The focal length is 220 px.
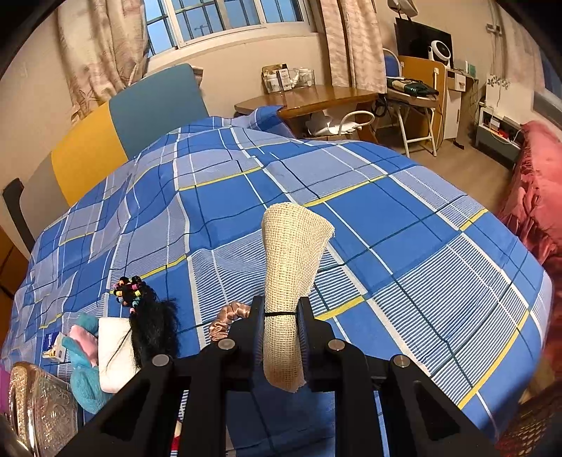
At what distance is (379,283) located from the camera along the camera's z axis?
203 mm

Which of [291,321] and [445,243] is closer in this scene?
[291,321]

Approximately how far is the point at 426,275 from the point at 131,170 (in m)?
0.799

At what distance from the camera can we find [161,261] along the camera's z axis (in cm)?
29.3

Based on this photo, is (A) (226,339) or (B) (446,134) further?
(B) (446,134)

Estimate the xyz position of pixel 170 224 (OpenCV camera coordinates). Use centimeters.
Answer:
(-19.3, -3.8, 34.9)

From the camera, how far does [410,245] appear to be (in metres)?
0.225

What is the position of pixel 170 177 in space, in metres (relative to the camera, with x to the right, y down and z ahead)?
(-0.228, -0.144, 0.395)

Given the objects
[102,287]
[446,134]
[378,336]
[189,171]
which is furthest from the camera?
[446,134]

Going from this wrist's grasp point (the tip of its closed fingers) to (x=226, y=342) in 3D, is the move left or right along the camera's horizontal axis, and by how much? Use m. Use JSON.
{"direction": "left", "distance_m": 0.021}

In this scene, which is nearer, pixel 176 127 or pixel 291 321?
pixel 291 321

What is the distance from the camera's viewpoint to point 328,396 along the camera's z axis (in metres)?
0.142

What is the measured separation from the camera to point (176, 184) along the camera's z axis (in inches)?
14.86

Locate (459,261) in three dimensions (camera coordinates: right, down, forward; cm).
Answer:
(21.6, 1.8, 19.1)

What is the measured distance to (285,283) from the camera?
106mm

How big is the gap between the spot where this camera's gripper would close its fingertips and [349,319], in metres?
0.092

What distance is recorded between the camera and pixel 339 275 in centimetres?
22.1

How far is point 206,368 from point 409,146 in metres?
1.850

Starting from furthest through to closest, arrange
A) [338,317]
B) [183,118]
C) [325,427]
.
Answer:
[183,118] > [338,317] > [325,427]

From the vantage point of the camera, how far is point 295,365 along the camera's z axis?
0.334ft

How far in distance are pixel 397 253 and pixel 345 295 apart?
83 mm

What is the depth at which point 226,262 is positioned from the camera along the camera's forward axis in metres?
0.263

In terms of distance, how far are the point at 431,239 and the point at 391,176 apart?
14.6 cm

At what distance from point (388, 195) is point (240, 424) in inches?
13.31

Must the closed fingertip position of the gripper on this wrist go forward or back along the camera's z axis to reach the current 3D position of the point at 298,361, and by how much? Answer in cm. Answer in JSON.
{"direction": "back", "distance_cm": 2.7}

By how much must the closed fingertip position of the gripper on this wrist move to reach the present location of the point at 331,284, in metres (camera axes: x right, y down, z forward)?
(0.052, 0.003, 0.087)

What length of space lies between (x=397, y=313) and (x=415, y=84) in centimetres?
152.4
